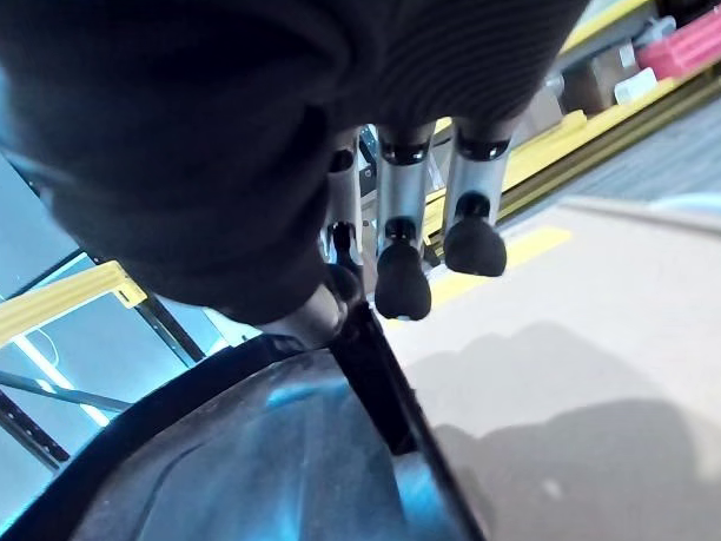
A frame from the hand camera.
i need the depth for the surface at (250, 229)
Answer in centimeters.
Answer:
6.4 cm
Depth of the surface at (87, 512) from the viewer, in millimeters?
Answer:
159 mm
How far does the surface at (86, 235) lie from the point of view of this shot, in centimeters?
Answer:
6.1 cm
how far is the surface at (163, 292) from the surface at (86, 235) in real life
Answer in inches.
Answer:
0.6 in
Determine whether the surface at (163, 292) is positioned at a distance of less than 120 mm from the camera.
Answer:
Yes
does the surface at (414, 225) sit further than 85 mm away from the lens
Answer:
Yes
